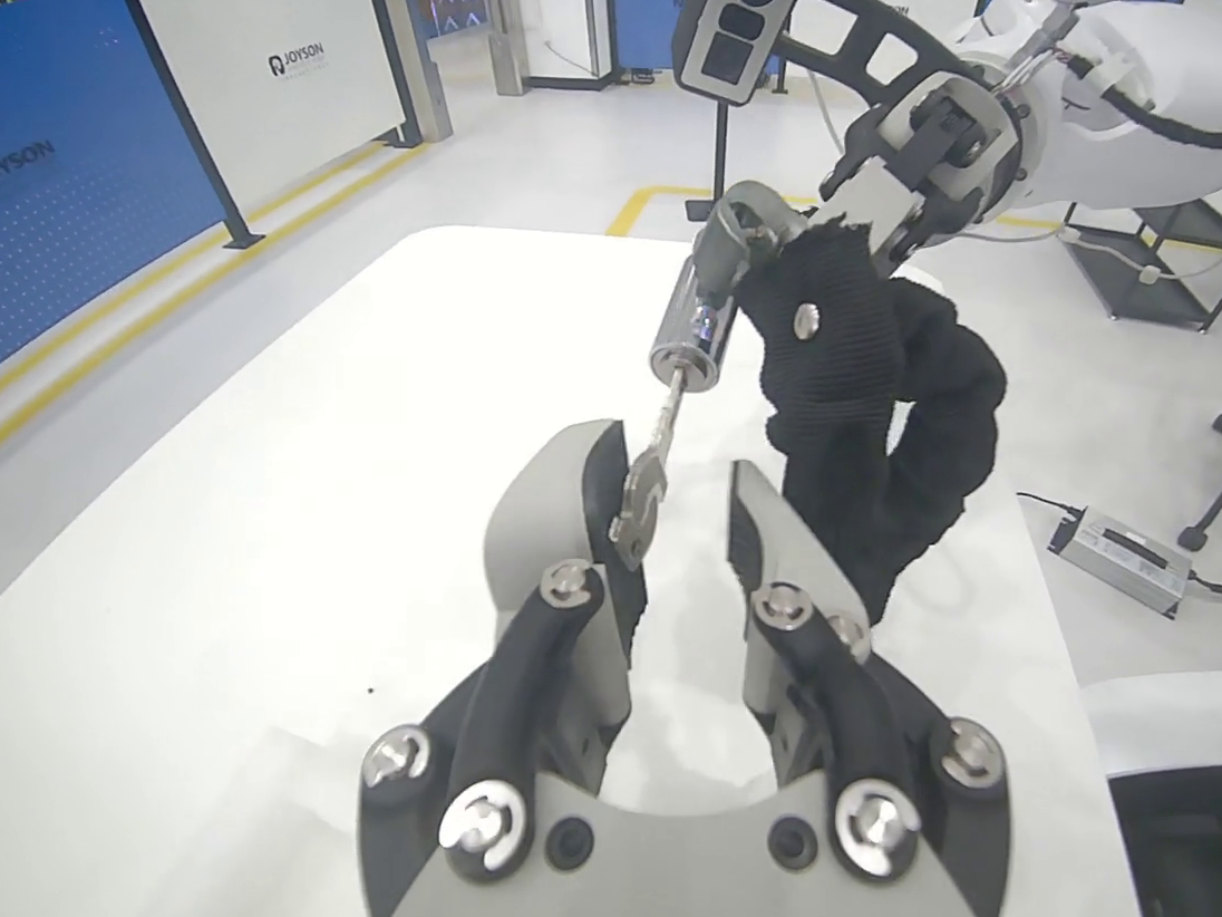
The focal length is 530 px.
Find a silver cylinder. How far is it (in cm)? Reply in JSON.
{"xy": [695, 330], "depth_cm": 12.7}
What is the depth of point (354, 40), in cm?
259.0
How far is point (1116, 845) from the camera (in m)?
0.204
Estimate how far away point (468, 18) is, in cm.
356.1
